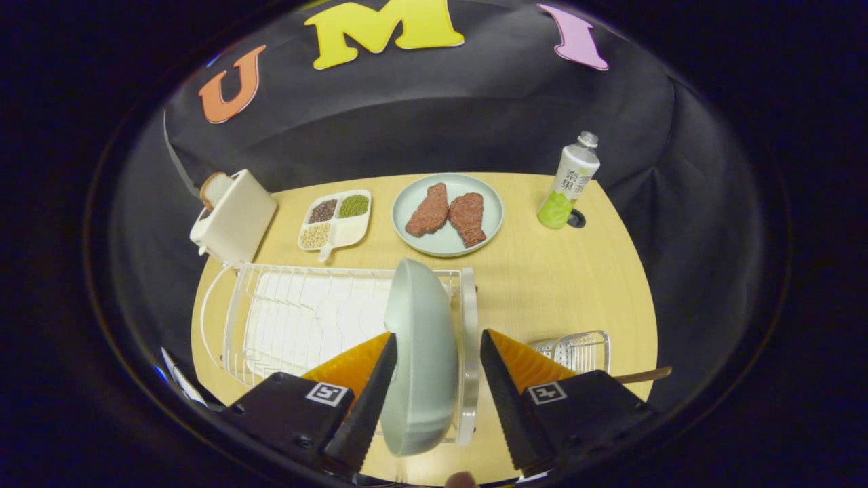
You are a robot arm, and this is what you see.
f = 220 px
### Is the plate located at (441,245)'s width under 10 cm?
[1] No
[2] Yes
1

